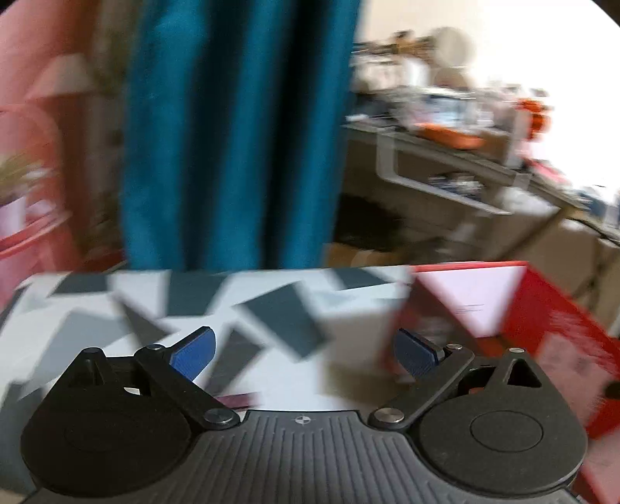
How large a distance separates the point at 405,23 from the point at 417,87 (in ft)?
1.22

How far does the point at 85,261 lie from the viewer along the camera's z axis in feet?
2.54

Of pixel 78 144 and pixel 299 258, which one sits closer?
pixel 299 258

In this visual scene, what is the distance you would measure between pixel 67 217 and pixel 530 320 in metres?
1.13

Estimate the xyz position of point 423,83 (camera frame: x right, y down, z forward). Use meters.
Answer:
(0.427, -0.639, 0.835)

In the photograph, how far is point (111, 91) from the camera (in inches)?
26.26

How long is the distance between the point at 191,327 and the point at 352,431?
1.032 feet

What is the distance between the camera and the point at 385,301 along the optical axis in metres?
0.44

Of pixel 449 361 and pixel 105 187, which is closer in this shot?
pixel 449 361

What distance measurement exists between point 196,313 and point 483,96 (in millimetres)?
1138

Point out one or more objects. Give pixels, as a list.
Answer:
- red box [558,330]

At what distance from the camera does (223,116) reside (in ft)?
1.09

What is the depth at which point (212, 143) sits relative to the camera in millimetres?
353

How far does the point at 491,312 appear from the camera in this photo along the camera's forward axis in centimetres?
33.6

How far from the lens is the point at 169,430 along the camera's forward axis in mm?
51

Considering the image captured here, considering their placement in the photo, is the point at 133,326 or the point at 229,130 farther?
the point at 229,130

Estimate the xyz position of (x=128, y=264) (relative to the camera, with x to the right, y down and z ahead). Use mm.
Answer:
(-288, 6, 410)

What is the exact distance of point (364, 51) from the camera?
1.915ft
